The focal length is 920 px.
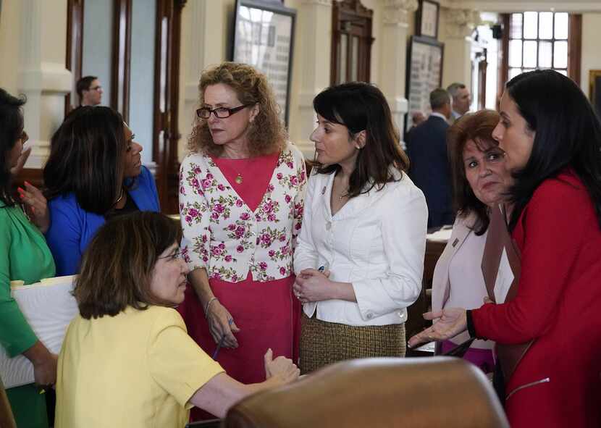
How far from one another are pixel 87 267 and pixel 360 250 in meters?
0.81

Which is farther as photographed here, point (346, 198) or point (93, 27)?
point (93, 27)

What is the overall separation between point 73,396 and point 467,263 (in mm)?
1157

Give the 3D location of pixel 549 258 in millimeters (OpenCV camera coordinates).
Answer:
(518, 92, 1900)

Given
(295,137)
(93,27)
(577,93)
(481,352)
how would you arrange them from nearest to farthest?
(577,93), (481,352), (93,27), (295,137)

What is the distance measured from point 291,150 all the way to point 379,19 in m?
8.07

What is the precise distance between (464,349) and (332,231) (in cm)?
56

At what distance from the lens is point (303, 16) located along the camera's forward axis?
9.02m

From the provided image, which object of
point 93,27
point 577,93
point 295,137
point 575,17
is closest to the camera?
point 577,93

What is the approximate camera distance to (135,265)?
212 cm

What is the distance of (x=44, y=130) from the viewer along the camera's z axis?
567 cm

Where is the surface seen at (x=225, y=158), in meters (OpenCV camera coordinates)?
(-0.25, -0.18, 3.00)

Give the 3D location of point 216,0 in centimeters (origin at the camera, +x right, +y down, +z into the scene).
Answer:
(-68, -173, 741)

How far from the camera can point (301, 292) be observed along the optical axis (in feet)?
8.69

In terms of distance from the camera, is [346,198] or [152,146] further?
[152,146]

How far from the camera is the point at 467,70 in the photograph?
13.2 m

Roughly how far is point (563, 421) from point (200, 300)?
1301mm

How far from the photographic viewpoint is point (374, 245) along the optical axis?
2578 mm

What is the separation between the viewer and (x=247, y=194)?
9.66 ft

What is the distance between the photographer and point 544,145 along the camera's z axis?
1.95 meters

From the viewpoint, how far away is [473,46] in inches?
589

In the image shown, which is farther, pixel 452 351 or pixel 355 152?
pixel 355 152

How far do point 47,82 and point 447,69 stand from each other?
27.2 ft
